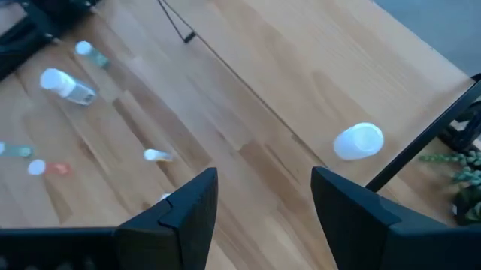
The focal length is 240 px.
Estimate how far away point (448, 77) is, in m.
0.288
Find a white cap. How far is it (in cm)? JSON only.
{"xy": [37, 166], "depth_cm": 42.0}
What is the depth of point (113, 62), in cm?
51.1
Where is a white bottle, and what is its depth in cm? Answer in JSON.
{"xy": [57, 82], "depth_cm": 42.3}
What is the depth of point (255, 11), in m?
0.333
